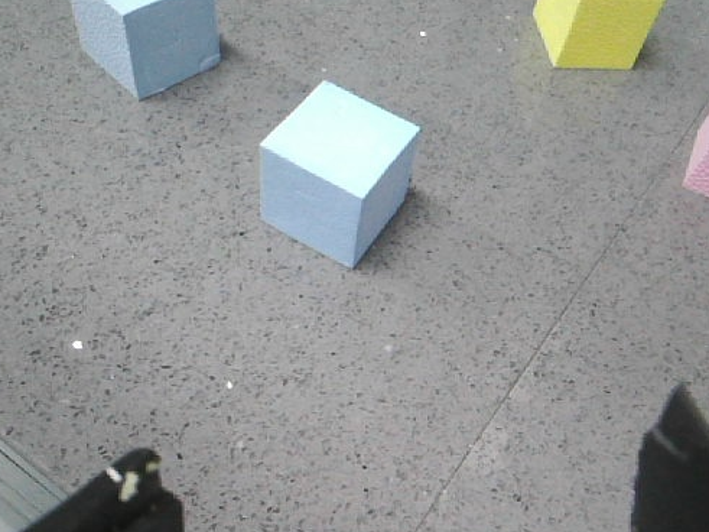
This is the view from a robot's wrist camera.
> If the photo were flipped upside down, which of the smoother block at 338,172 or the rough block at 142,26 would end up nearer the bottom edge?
The rough block
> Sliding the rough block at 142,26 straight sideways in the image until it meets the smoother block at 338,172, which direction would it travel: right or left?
Right
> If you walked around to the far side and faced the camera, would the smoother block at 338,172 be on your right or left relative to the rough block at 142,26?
Left
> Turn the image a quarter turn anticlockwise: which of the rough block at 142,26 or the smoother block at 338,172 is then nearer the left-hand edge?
The rough block
